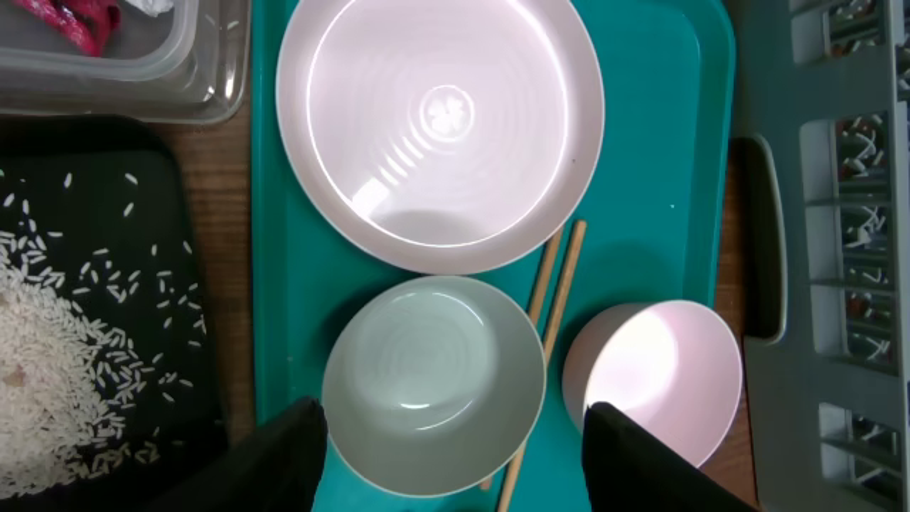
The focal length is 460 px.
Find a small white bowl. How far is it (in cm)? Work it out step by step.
Position in the image: (651, 361)
Edges: (574, 345), (738, 398)
Apparent span = sqrt((738 - 574)**2 + (398 - 345)**2) = 172 px
Real span ~ 11.6 cm
Distance from the camera = focal length * real span / apparent span = 460 * 11.6 / 172 = 31.0 cm
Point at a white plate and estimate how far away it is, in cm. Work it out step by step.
Position in the image: (441, 93)
Edges: (283, 137), (602, 137)
Apparent span = 602 - 283 = 319 px
Real span ~ 18.1 cm
Distance from the camera = focal length * real span / apparent span = 460 * 18.1 / 319 = 26.1 cm
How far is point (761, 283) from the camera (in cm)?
34.3
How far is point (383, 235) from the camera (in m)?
0.26
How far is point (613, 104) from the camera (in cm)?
30.2
